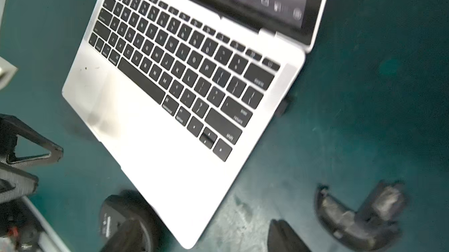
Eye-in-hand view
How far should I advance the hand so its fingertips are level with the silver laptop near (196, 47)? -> approximately 19 cm
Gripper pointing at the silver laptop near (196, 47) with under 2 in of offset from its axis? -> yes
